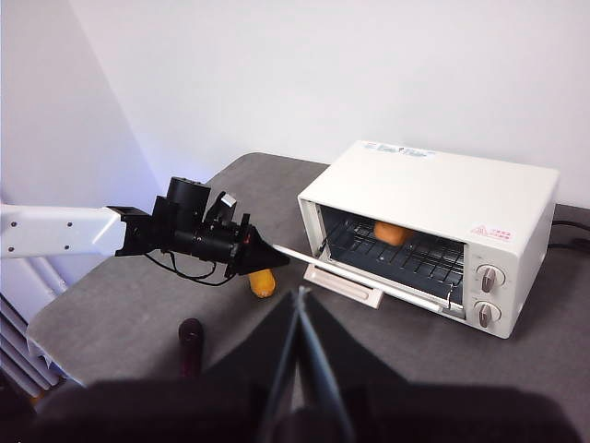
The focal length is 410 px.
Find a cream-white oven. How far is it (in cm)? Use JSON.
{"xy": [434, 181], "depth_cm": 67.7}
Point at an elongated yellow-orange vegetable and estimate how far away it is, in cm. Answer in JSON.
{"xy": [262, 283], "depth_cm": 81.0}
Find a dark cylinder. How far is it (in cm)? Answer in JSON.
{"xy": [191, 337], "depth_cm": 73.4}
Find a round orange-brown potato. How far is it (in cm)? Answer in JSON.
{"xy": [395, 232], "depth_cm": 67.3}
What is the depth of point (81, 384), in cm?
74.5
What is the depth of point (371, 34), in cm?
88.8
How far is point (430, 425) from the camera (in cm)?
5.3
